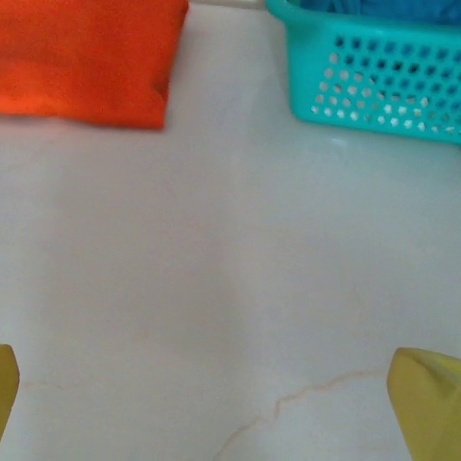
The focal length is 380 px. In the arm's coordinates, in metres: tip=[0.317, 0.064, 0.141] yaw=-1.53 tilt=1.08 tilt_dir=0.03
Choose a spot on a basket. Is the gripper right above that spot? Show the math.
Basket: pixel (394, 82)
Where the gripper would land: (199, 431)
Offset right in the image ≈ 0.135 m
Offset up in the image ≈ 0.212 m
Image right, in the arm's axes = (cos(yaw), sin(yaw)) = (cos(-1.53), sin(-1.53)) = (0.041, -0.999)
Image up, in the arm's axes = (-sin(yaw), cos(yaw)) = (0.999, 0.041)
Move = offset right · image right + offset up · image up = 0.135 · (0.041, -0.999) + 0.212 · (0.999, 0.041) = (0.217, -0.126) m
Goal = tip + move = (0.317, 0.064) + (0.217, -0.126) = (0.534, -0.062) m
Distance to move = √(0.217² + (-0.126)²) = 0.251 m
Lined up (within 0.02 m)? 0.251 ≥ 0.02, so no
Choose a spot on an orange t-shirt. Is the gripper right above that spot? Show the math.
Orange t-shirt: pixel (47, 60)
Where the gripper would land: (199, 431)
Offset right in the image ≈ -0.137 m
Offset up in the image ≈ 0.284 m
Image right, in the arm's axes = (cos(yaw), sin(yaw)) = (cos(-1.53), sin(-1.53)) = (0.041, -0.999)
Image up, in the arm's axes = (-sin(yaw), cos(yaw)) = (0.999, 0.041)
Move = offset right · image right + offset up · image up = -0.137 · (0.041, -0.999) + 0.284 · (0.999, 0.041) = (0.278, 0.149) m
Goal = tip + move = (0.317, 0.064) + (0.278, 0.149) = (0.595, 0.213) m
Distance to move = √(0.278² + 0.149²) = 0.315 m
Lined up (within 0.02 m)? 0.315 ≥ 0.02, so no
